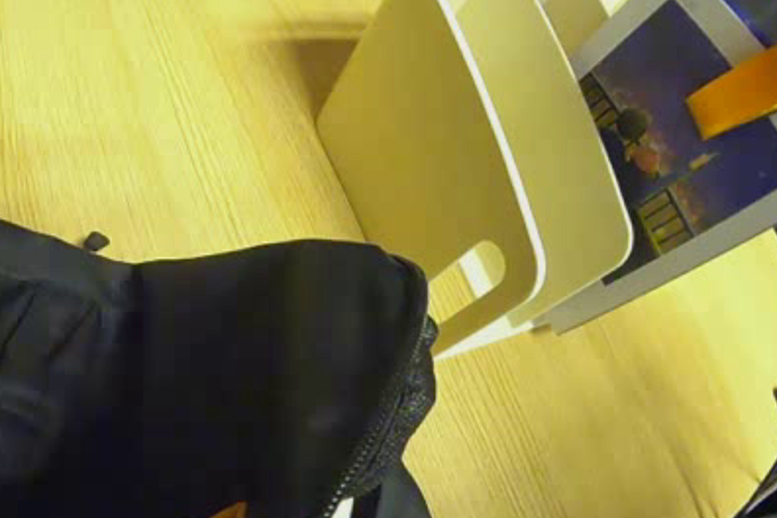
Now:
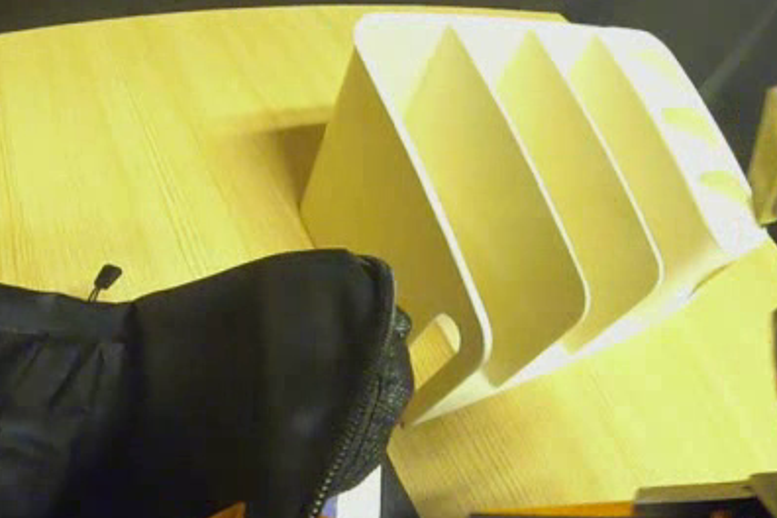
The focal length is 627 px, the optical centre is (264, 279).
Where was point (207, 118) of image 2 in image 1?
[221, 22]
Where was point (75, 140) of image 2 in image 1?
[78, 33]
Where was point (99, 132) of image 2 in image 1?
[104, 27]
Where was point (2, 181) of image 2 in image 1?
out of view
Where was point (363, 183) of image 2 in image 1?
[401, 97]
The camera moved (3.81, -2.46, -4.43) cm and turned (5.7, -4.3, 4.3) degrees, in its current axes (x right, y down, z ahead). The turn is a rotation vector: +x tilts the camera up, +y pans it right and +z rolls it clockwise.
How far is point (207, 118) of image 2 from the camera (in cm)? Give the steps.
In image 1: (221, 22)
Lens distortion: too large to triangulate
Depth by eye ≈ 55.0 cm
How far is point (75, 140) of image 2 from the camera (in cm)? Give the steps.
In image 1: (78, 33)
Lens distortion: too large to triangulate
Depth by eye ≈ 51.1 cm
